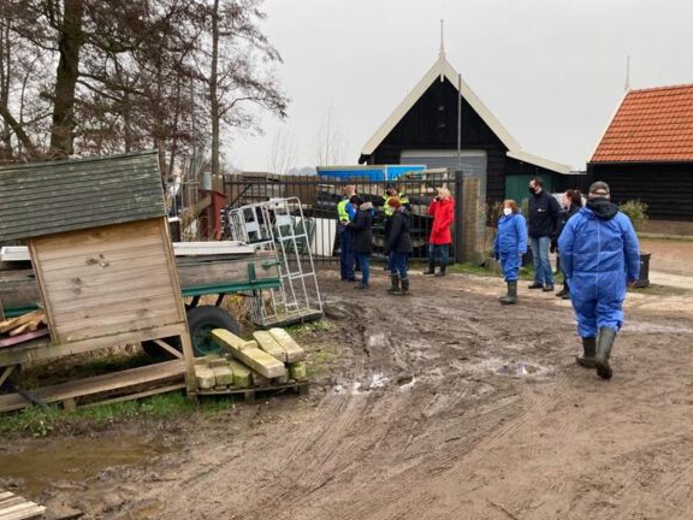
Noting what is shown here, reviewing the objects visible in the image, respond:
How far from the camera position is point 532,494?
4004 millimetres

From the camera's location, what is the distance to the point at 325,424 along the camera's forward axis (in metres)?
5.45

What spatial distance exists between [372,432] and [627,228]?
312 centimetres

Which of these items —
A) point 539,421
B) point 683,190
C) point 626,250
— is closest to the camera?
point 539,421

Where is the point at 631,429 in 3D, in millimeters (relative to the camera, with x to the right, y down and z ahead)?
(2135, 1270, 4952)

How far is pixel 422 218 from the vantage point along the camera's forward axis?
1456cm

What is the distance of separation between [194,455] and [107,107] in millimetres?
9380

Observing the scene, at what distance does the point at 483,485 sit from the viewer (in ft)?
13.6

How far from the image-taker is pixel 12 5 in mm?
11345

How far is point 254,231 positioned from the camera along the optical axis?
31.9 ft

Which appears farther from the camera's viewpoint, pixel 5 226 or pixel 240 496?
pixel 5 226

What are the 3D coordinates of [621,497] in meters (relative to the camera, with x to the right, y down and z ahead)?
(1.63, 1.41, 3.91)

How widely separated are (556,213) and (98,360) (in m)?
7.40

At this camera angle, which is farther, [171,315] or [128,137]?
[128,137]

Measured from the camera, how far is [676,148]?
20943 mm

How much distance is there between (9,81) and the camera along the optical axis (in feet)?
40.3

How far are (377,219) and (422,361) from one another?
784 cm

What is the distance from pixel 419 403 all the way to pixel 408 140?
19.2 meters

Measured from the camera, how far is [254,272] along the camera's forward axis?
7420 millimetres

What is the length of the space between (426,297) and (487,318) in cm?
183

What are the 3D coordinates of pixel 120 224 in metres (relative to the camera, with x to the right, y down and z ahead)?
(-1.88, -0.30, 5.80)

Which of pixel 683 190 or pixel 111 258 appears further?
pixel 683 190

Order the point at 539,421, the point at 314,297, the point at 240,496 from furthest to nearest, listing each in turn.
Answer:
1. the point at 314,297
2. the point at 539,421
3. the point at 240,496
